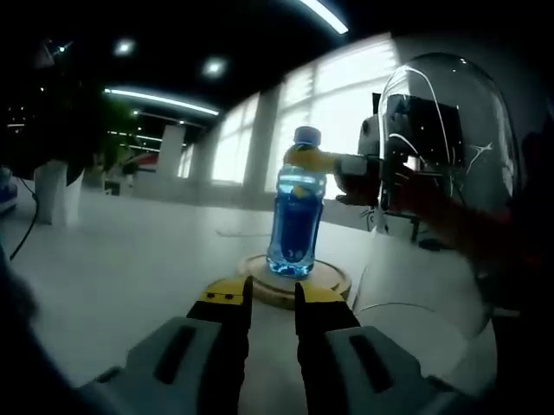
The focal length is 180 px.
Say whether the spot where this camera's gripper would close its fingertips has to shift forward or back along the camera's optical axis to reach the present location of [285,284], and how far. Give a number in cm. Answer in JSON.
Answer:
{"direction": "forward", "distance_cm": 9.2}

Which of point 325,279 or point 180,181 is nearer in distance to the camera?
point 325,279

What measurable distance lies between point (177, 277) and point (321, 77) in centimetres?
245.9

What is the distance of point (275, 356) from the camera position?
0.11 m

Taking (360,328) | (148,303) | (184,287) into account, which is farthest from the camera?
(184,287)

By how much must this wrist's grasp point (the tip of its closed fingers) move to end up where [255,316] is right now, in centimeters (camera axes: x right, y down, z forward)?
(-2.5, 6.9, 3.7)

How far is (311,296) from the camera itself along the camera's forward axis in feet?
0.31

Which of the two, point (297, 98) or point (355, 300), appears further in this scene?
point (297, 98)

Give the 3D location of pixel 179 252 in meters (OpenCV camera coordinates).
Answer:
(-0.188, 0.096, 0.289)

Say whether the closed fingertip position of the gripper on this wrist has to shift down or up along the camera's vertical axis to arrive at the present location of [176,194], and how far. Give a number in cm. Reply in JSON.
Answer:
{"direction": "up", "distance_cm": 9.1}

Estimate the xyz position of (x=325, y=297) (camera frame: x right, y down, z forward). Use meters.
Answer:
(0.025, 0.056, 0.092)

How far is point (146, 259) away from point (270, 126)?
2629 millimetres

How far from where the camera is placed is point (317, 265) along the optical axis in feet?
0.98

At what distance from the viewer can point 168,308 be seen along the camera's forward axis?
13.4 cm

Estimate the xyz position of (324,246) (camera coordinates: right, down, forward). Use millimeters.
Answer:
(123, 135, 517)

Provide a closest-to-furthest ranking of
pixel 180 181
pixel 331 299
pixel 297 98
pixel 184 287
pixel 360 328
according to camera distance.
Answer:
pixel 360 328 < pixel 331 299 < pixel 184 287 < pixel 180 181 < pixel 297 98

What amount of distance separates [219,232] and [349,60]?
2260 mm

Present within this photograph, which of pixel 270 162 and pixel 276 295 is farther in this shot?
pixel 270 162

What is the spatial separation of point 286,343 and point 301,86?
8.746 feet

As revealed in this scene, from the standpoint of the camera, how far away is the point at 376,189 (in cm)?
22.9

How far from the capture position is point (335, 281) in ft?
0.80

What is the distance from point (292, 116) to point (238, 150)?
1365 millimetres

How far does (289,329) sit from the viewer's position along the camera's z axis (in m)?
0.14

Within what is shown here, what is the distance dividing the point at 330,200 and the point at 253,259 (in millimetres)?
1451

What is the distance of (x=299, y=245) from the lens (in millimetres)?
235

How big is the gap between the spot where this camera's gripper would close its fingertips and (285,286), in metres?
0.10

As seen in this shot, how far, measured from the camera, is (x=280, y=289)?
7.91 inches
